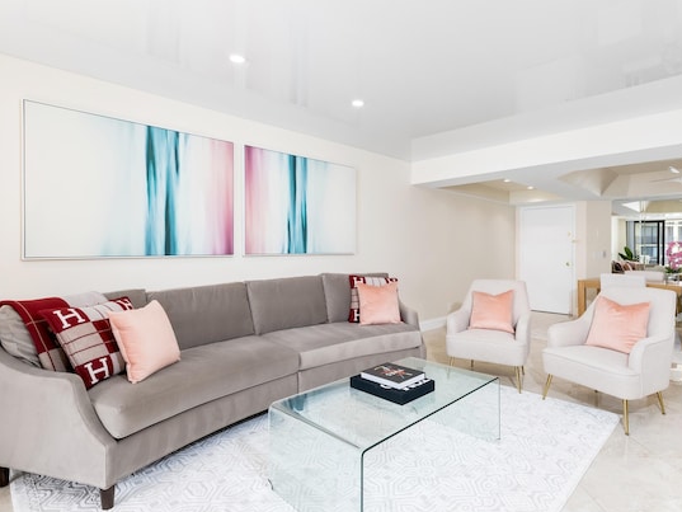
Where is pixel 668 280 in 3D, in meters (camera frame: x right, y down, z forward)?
(4.55, 0.34, 5.06)

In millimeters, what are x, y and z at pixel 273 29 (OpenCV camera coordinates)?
(-379, -1292, 2237)

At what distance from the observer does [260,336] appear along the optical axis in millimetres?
3090

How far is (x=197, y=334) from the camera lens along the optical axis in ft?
9.21

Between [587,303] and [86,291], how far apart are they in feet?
23.2

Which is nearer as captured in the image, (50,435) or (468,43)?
(50,435)

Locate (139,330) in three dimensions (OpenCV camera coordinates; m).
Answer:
(-1.10, 0.41, 2.17)

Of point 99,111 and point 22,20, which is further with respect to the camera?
point 99,111

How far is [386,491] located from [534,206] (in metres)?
6.57

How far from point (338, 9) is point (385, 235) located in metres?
3.01

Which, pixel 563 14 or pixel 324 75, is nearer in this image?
pixel 563 14

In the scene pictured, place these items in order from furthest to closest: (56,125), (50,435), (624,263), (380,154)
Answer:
(624,263), (380,154), (56,125), (50,435)

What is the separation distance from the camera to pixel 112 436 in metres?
1.81

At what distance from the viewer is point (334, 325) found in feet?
11.3

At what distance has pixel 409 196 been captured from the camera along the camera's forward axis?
5.13m

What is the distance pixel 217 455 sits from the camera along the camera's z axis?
223 centimetres

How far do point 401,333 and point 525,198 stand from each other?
16.0 feet

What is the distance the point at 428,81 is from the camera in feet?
9.47

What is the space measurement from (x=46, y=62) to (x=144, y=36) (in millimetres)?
717

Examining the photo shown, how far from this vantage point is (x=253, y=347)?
267 cm

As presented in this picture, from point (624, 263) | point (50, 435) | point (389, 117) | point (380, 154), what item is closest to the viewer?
point (50, 435)

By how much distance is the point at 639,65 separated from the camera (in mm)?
2446

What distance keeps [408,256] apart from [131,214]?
3.29 metres
